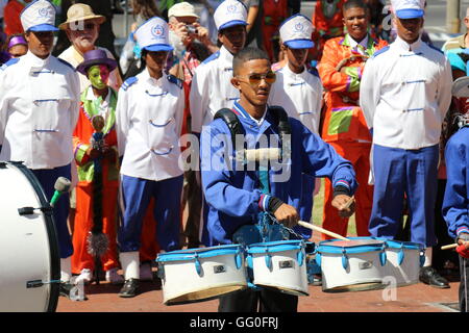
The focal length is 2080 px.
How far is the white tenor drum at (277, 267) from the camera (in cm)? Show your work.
Edge pixels: (248, 267), (307, 267)
True size ~ 30.1 cm
Apparent size = 307 - 248 = 59 px
Distance from the camera = focal length * true size / apparent size = 2080 * 30.1 / 59 = 1061.2 cm
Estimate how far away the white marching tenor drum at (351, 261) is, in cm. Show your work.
Edge pixels: (316, 261), (386, 261)
True size ~ 36.2 cm
Apparent size = 386 - 316 = 70 px
Distance from the camera = focal length * true size / apparent size = 2080 * 36.2 / 70 = 1075.7 cm
